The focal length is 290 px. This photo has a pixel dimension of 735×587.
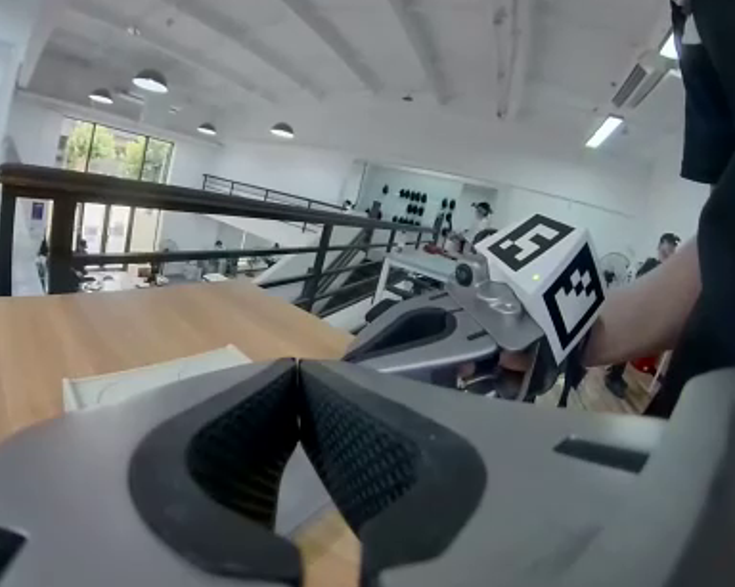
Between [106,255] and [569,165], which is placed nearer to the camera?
[106,255]

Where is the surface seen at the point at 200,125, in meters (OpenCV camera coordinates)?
(-3.649, -3.660, 4.925)

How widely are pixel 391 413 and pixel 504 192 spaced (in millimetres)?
6060

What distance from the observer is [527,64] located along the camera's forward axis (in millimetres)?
3104

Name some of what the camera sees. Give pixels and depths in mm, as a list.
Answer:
- box lid [157,377]: 316 mm

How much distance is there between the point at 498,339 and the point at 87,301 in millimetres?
756

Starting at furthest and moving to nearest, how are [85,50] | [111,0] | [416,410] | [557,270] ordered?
[85,50]
[111,0]
[557,270]
[416,410]

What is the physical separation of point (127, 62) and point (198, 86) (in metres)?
1.658

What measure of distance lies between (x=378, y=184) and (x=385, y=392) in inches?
238.38

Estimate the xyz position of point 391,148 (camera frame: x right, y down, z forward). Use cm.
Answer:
(56.2, -280.9, 525.4)

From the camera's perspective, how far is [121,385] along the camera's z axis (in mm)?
275

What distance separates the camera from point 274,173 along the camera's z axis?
18.057ft

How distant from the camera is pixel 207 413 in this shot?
7.0 centimetres

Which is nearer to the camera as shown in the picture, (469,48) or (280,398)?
(280,398)

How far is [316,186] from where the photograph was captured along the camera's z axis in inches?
218.74

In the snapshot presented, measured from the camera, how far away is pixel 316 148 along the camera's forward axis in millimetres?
5403

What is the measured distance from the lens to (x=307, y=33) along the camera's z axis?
3.109 m

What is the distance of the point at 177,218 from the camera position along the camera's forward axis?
4799 millimetres
